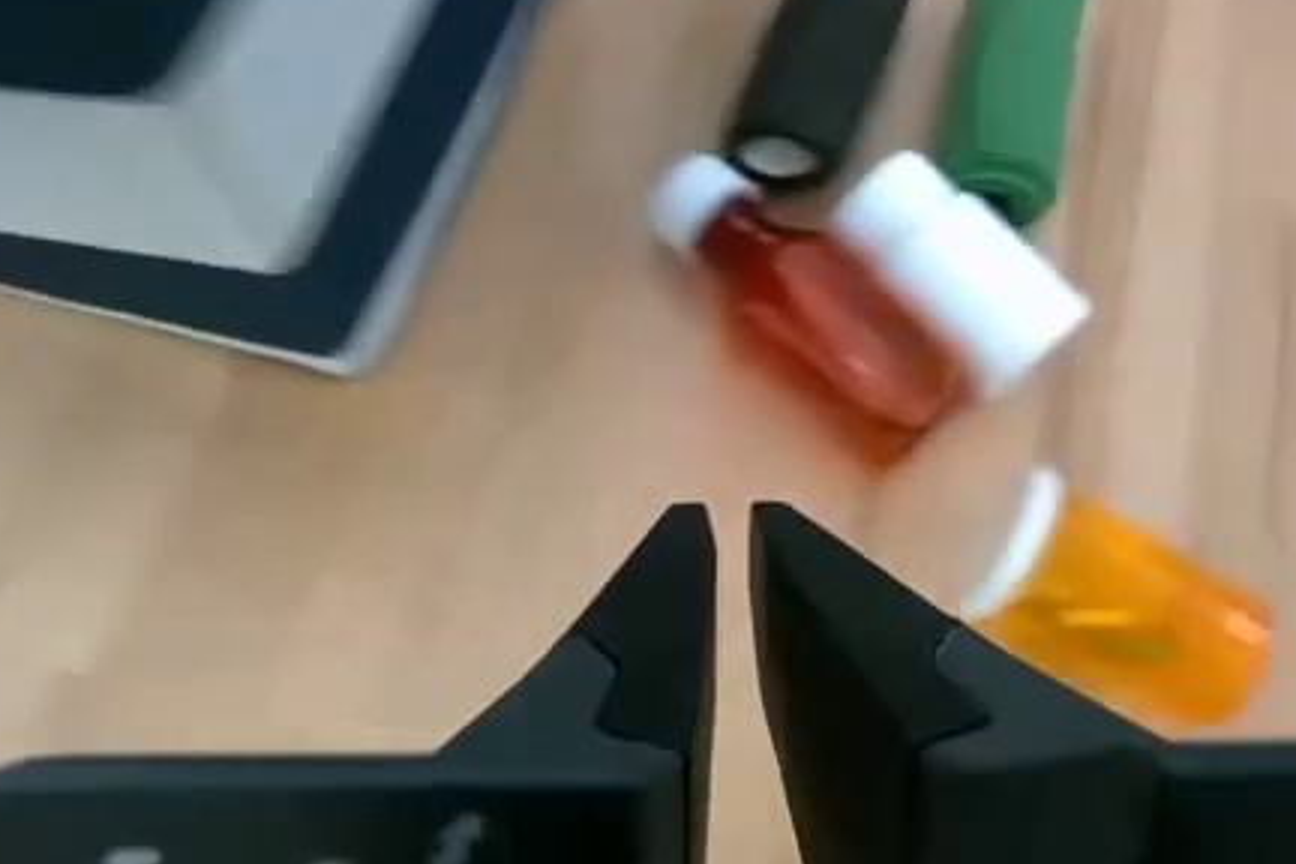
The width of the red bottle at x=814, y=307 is 3.6 cm.
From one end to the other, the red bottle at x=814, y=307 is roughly 10.8 cm.
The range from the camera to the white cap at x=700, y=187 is 29.5 cm.
